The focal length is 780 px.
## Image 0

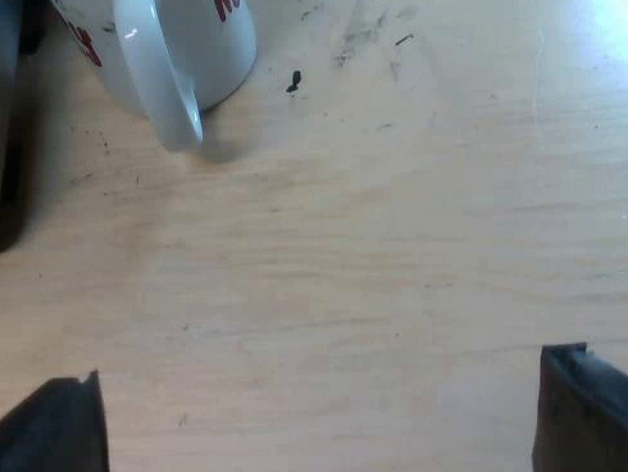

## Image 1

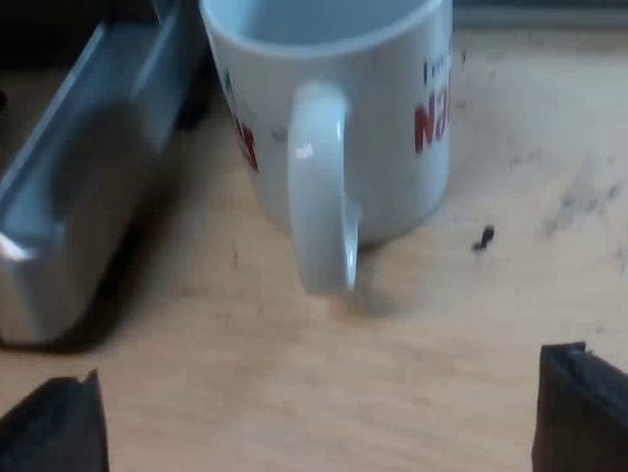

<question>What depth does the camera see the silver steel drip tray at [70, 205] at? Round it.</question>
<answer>I'd estimate 10 in.</answer>
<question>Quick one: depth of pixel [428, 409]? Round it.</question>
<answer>It's roughly 10 in from the lens.</answer>
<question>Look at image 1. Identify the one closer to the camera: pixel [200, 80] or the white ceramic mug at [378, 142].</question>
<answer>I'd say the white ceramic mug at [378, 142].</answer>
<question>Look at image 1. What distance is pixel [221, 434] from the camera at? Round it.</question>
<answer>That's 10 in.</answer>
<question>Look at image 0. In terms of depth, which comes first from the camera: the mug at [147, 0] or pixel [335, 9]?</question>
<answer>The mug at [147, 0] is closer.</answer>
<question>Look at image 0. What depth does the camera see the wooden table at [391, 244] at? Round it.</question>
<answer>About 13 in from the camera.</answer>
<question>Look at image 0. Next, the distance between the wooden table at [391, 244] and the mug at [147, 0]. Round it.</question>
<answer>The distance is about 5 in.</answer>
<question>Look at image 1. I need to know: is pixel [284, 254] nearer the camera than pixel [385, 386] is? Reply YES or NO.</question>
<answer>NO</answer>
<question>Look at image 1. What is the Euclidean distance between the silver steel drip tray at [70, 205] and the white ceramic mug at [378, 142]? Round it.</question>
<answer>About 4 in apart.</answer>
